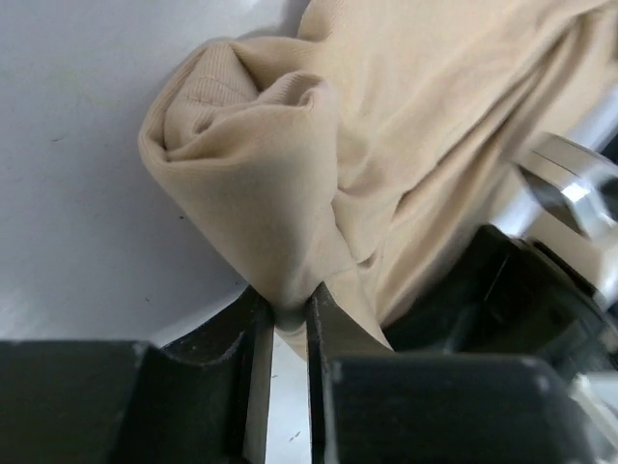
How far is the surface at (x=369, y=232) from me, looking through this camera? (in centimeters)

16.8

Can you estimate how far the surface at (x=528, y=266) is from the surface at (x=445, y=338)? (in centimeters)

6.9

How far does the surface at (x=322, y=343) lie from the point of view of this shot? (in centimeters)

7.8

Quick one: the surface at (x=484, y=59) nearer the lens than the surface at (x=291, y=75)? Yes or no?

No

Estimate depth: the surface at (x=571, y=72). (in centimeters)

21.3

